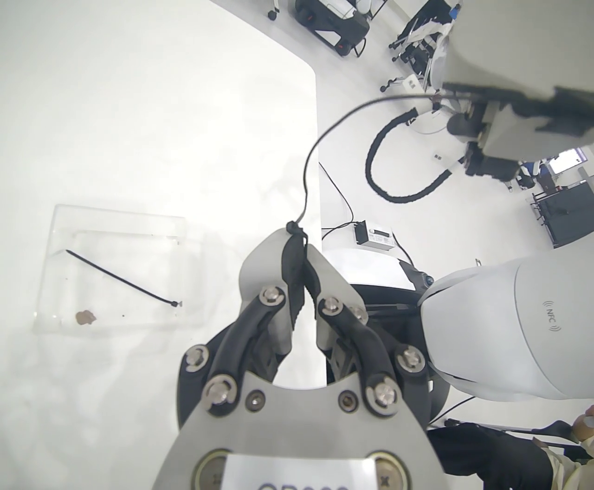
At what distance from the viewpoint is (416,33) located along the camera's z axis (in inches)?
97.39

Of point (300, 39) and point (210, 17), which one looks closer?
point (210, 17)

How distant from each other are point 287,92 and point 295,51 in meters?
1.830

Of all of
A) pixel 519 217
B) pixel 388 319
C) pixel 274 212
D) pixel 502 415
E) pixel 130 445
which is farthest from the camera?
pixel 519 217

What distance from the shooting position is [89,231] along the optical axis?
0.189 meters

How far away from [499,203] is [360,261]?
362.9 centimetres

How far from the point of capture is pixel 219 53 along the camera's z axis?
352 millimetres

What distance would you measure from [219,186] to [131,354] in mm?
196

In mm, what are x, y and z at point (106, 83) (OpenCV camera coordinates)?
(-228, -187, 237)

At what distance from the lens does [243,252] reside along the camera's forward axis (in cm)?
26.4

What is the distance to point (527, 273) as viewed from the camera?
0.305 meters

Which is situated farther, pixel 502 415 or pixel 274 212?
pixel 502 415

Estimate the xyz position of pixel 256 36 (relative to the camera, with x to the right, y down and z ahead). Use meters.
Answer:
(-0.093, -0.421, 0.426)

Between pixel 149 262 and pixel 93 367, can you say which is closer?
pixel 93 367

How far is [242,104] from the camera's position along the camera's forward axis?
1.128 feet

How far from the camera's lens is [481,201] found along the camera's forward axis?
9.126 ft

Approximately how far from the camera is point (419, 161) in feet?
7.661

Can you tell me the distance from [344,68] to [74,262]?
258.9cm

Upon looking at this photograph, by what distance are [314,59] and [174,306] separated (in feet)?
7.649

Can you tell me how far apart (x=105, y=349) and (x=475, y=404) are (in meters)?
2.272

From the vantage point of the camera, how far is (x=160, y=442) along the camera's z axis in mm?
165

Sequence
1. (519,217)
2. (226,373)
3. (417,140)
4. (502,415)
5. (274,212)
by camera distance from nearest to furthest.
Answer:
(226,373), (274,212), (502,415), (417,140), (519,217)

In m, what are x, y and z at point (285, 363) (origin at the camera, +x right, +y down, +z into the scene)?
(-0.018, 0.129, 0.238)
